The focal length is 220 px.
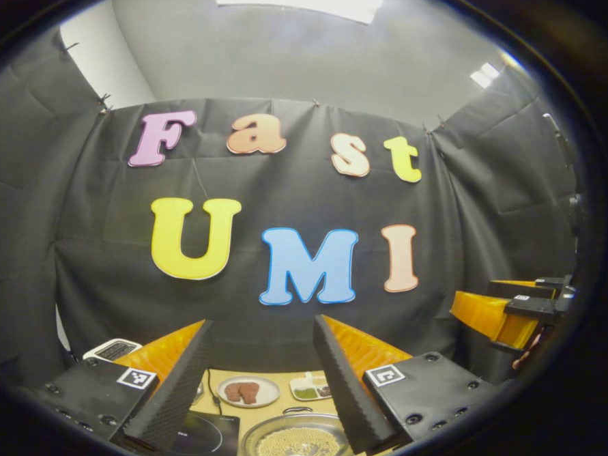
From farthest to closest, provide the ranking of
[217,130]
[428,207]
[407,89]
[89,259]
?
[407,89]
[428,207]
[217,130]
[89,259]

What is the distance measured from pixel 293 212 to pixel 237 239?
23.9 centimetres

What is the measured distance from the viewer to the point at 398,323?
823 mm

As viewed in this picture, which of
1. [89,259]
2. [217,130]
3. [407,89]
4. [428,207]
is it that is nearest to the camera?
[89,259]

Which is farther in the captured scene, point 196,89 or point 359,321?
point 196,89

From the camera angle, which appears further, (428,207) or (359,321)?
(428,207)

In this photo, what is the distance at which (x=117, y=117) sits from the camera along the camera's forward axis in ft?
2.27

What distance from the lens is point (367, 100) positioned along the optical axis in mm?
2159

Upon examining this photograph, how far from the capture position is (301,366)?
0.72 m

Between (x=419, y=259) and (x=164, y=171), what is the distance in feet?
3.93

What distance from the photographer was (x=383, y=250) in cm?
87.3

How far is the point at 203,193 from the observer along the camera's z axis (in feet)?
2.50

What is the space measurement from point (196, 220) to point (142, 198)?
0.27m

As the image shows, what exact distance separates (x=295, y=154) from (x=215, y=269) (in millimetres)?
622

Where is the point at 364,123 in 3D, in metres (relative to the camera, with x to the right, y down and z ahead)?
(0.355, -0.632, 1.031)

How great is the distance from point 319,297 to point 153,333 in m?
0.68

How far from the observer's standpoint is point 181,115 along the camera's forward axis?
2.691 ft

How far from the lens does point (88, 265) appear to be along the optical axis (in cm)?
54.5

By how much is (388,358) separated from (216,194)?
2.682 ft

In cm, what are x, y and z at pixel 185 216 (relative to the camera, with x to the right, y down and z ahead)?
(-44.1, -5.1, 72.7)

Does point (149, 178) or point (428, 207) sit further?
point (428, 207)

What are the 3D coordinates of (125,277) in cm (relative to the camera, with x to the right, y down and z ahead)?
(-66.8, 22.4, 60.4)

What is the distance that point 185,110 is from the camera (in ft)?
2.72
